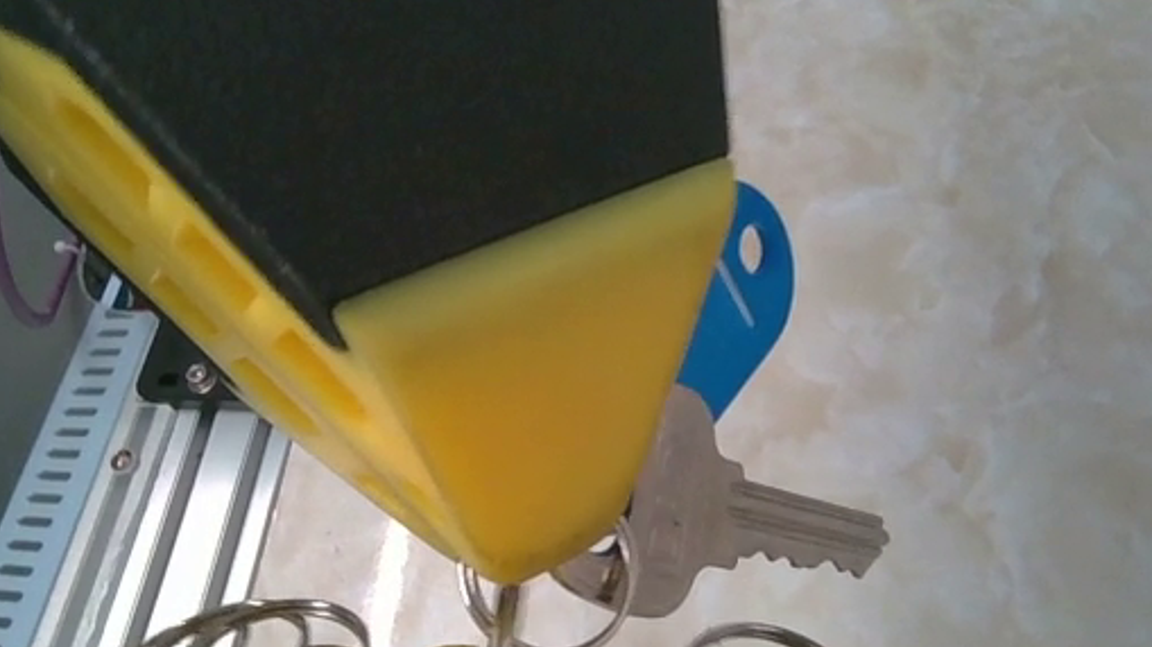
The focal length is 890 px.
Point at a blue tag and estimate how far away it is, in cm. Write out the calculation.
Pixel: (748, 302)
Opposite edges: (713, 411), (776, 210)
Size in pixels = √((776 − 713)² + (411 − 210)²) = 211 px
Actual size ≈ 2.5 cm
Depth = focal length × actual size / size in pixels = 890 × 2.5 / 211 = 10.5 cm
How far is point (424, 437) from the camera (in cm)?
6.4
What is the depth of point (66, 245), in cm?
46.3
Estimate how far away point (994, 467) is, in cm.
31.2
